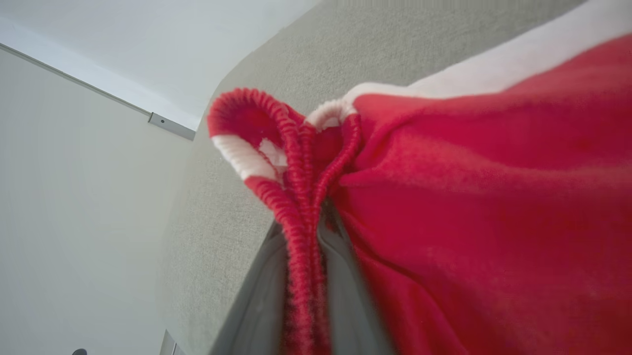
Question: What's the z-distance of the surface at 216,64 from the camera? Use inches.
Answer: 25.2 inches

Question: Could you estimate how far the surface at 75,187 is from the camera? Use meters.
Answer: 0.622 meters

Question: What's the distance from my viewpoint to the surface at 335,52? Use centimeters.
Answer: 22.9 centimeters

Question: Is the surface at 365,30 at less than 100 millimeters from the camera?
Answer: no

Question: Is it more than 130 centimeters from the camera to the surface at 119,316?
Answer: no

